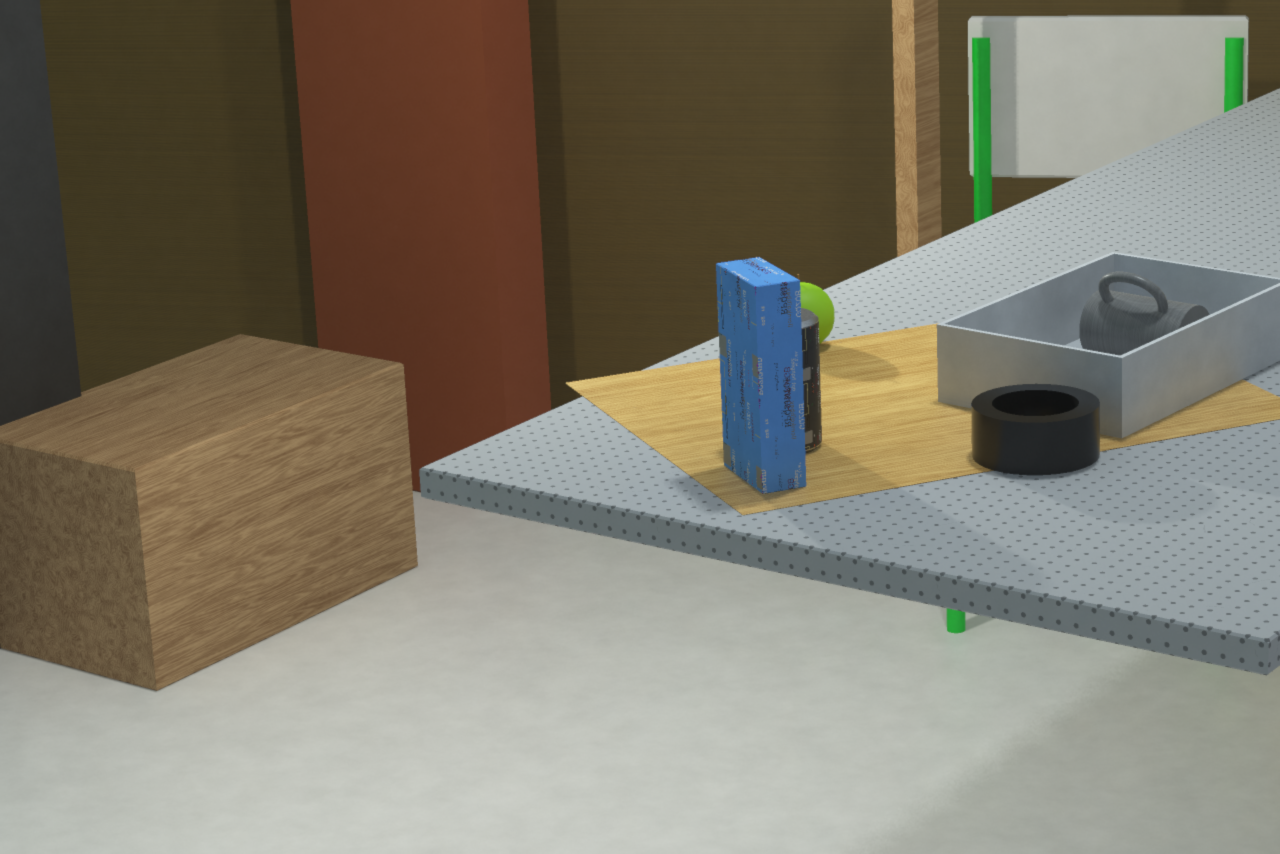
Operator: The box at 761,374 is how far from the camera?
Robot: About 2.66 m.
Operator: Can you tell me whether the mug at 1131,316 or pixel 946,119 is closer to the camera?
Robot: The mug at 1131,316.
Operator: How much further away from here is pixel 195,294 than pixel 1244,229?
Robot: About 2.38 m.
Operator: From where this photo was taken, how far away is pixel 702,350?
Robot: About 3.11 m.
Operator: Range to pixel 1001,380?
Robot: About 2.86 m.
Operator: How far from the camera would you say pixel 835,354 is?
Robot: About 3.08 m.
